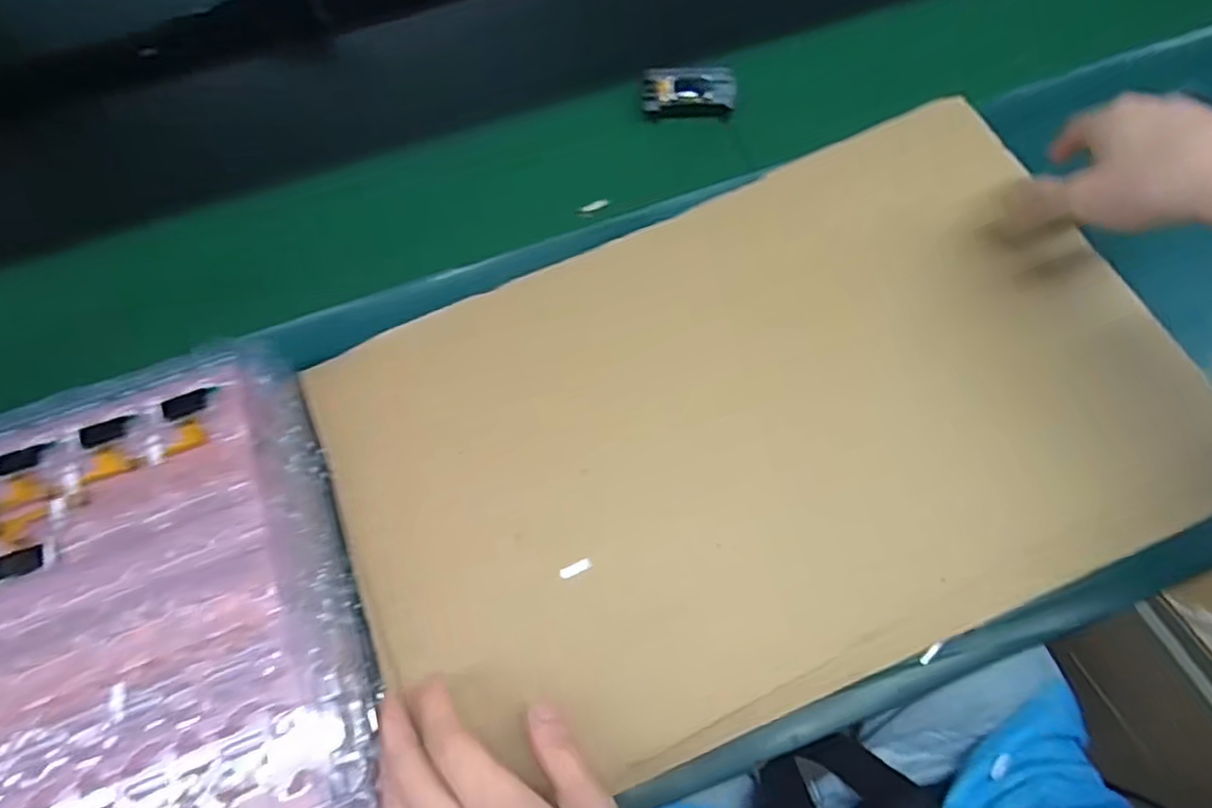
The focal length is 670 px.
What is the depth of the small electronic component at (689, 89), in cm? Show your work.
Endpoints: (641, 93), (737, 89)
Actual size ≈ 7.7 cm
Size in pixels = √((737 − 641)² + (93 − 89)²) = 96 px
Distance from the camera = focal length × actual size ÷ size in pixels = 670 × 7.7 ÷ 96 = 53.7 cm
